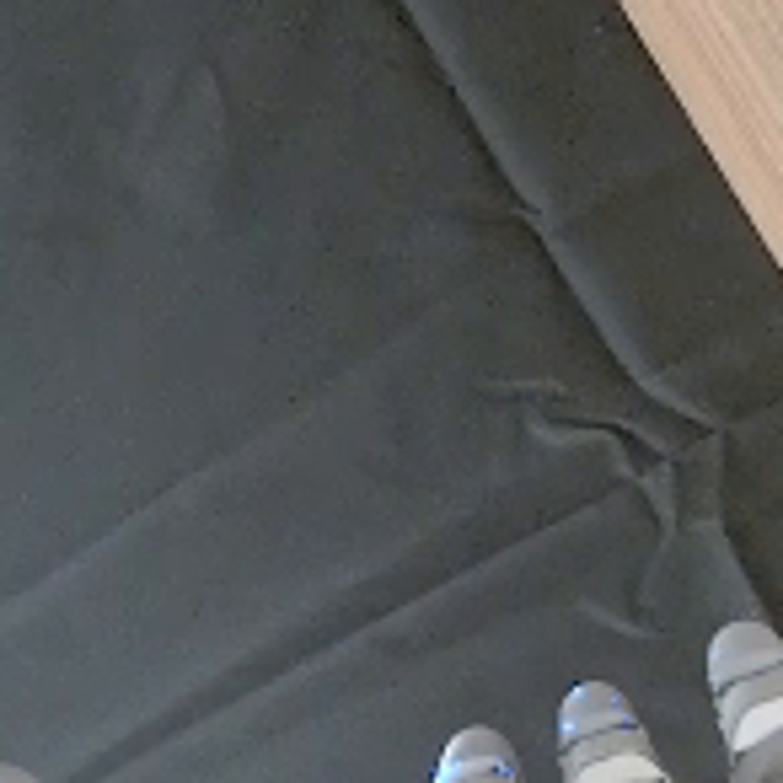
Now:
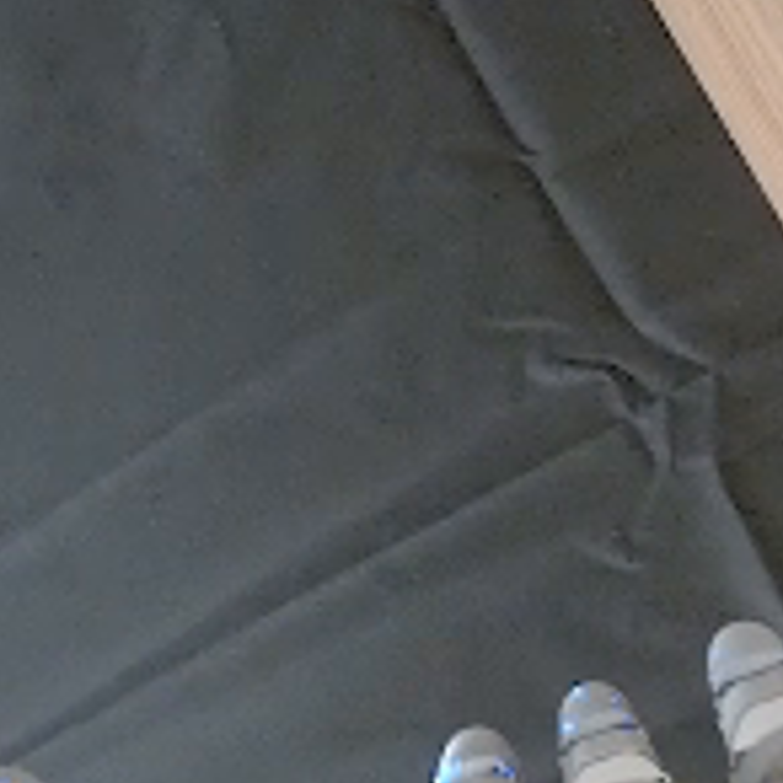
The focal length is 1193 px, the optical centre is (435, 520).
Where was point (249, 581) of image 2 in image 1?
[247, 648]
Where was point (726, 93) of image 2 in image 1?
[730, 150]
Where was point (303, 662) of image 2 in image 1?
[303, 731]
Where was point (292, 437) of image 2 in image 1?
[291, 499]
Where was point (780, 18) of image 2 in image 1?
out of view
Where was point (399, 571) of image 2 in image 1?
[401, 636]
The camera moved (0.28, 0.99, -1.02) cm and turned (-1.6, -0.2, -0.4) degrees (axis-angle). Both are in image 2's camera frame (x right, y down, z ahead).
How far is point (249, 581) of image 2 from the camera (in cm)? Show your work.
Same point in image 1: (247, 648)
Lens distortion: small, but non-square pixels can throw off triangulation
Depth by eye ≈ 49.7 cm
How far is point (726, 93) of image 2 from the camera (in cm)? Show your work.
Same point in image 1: (730, 150)
Lens distortion: small, but non-square pixels can throw off triangulation
Depth by eye ≈ 48.3 cm
